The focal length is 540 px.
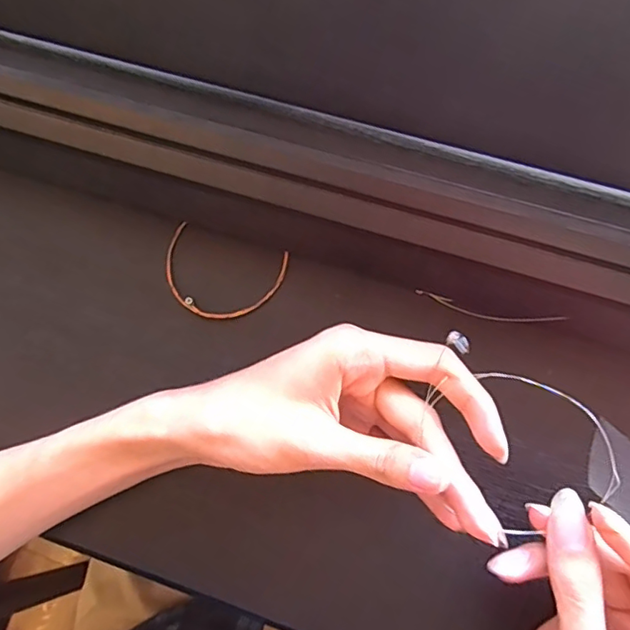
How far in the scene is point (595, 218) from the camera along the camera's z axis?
0.799ft

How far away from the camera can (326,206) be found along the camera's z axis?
0.881 feet

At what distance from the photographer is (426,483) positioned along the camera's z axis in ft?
0.721

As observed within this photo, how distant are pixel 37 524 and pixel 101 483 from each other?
42mm

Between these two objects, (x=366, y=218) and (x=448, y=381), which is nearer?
(x=448, y=381)

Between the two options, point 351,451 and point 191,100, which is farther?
point 191,100

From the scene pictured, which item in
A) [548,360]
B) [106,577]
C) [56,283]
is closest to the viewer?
[548,360]

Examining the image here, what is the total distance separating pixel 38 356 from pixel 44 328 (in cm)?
1.8

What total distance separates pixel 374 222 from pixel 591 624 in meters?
0.190

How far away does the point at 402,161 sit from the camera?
26.0 cm

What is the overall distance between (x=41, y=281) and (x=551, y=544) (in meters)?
0.314

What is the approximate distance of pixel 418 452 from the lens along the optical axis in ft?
0.746

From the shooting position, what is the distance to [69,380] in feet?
1.075

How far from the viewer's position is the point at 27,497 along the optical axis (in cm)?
25.7

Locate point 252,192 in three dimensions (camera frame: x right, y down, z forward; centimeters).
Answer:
(-3.3, -6.4, 27.9)

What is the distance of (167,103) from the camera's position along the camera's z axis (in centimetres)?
27.1

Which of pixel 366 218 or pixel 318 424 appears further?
pixel 366 218

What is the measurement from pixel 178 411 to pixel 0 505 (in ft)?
0.328

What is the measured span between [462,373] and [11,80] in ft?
0.880

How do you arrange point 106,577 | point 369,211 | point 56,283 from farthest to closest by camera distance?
point 106,577 > point 56,283 > point 369,211

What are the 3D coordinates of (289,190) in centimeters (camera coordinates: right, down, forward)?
(-1.3, -6.3, 27.0)

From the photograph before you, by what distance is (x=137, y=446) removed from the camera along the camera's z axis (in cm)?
24.9

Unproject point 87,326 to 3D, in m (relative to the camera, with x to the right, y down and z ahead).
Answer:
(-0.139, 0.007, 0.327)
